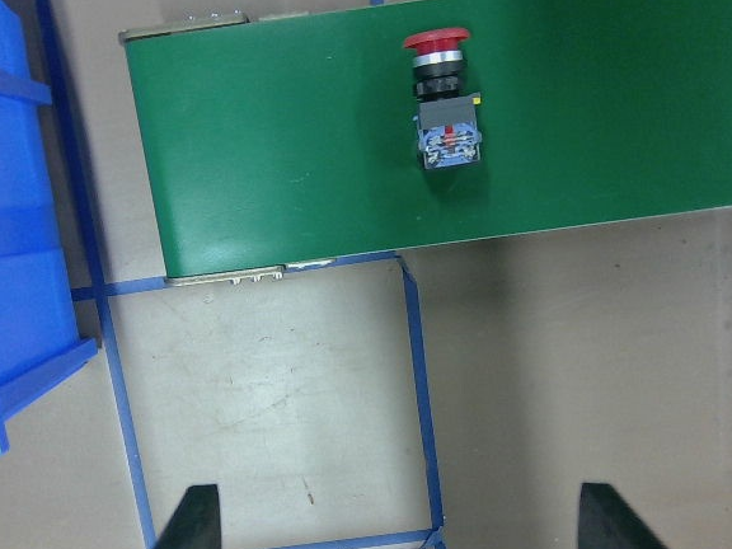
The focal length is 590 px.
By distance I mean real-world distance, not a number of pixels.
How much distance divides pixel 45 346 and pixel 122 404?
0.294ft

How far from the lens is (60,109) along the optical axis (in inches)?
17.14

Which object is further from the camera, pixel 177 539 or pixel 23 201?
pixel 23 201

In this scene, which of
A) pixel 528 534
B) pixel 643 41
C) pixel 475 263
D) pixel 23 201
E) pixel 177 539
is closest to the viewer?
pixel 177 539

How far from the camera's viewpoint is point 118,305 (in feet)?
1.500

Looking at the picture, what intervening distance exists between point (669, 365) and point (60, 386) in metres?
0.486

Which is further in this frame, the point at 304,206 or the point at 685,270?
the point at 685,270

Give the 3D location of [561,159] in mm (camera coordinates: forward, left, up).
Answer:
(378, -124, 73)

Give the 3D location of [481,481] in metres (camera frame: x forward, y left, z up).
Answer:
(0.484, -0.095, -0.170)

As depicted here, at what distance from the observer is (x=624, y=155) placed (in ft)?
1.241

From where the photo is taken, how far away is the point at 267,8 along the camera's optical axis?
1.405 feet

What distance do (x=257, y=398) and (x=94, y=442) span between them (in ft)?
0.453

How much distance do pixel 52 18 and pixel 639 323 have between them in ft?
1.634

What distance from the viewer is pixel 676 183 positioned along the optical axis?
38.0 centimetres

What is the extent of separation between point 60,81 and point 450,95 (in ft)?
0.945

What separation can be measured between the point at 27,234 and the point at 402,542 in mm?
373

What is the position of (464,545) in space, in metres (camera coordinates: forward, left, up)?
(0.492, -0.083, -0.228)

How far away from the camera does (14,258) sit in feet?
1.242

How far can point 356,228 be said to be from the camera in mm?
383

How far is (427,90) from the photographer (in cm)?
35.5

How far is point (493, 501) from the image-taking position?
1.596 ft

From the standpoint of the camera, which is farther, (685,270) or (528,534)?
(528,534)

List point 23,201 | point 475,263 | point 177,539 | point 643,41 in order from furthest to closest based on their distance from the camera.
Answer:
point 475,263, point 23,201, point 643,41, point 177,539
